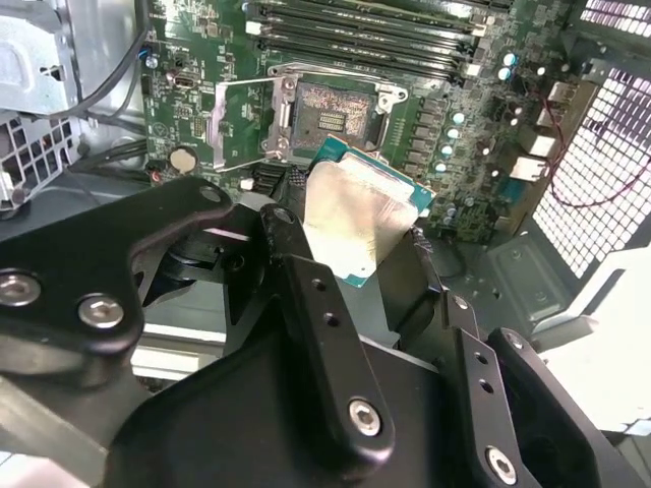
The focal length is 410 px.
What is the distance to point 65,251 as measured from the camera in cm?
6.7

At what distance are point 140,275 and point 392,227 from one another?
90 millimetres

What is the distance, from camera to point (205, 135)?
12.45 inches

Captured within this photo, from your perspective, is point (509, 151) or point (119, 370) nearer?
point (119, 370)

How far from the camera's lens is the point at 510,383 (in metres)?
0.10

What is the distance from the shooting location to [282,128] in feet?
1.00

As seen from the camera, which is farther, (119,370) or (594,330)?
(594,330)

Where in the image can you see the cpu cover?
(219,124)

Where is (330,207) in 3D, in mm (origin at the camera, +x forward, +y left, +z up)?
(144, -2, 12)

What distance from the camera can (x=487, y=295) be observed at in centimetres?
30.2

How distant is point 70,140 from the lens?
1.059 feet

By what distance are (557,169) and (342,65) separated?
0.17 meters

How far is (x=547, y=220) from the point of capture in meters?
0.29

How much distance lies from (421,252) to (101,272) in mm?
102

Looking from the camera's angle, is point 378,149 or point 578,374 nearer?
point 578,374

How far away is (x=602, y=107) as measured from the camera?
0.25m

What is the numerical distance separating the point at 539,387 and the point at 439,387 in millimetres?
29

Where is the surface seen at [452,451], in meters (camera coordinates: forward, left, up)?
(0.070, -0.022, -0.037)
